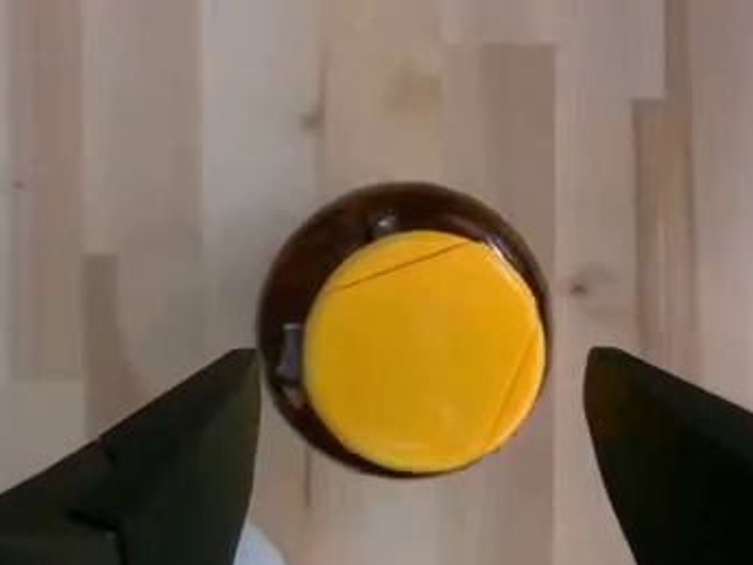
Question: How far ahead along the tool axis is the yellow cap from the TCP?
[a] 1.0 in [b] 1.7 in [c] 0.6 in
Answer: a

